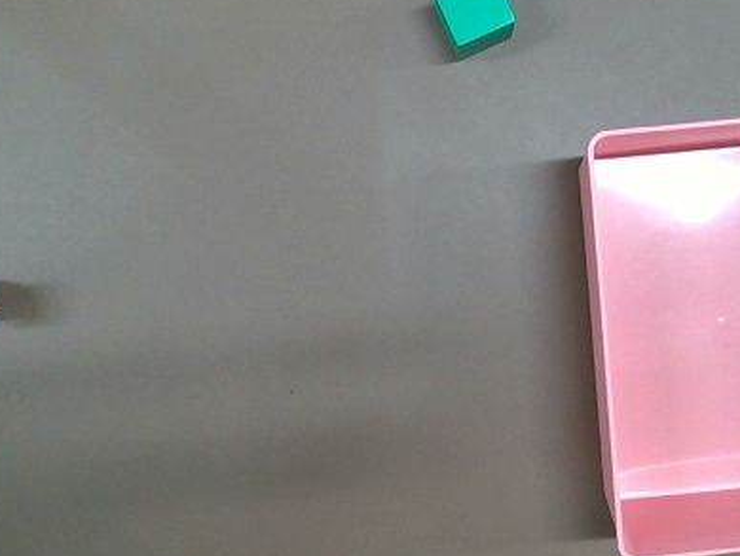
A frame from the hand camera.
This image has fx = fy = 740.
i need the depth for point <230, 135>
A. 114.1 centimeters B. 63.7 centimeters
B

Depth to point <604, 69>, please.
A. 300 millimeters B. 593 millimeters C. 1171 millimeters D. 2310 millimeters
B

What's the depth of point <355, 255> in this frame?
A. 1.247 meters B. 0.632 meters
B

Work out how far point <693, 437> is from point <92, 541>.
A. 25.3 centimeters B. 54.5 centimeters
B

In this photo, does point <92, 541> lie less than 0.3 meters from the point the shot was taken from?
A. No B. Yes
A

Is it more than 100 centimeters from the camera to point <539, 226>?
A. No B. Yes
A

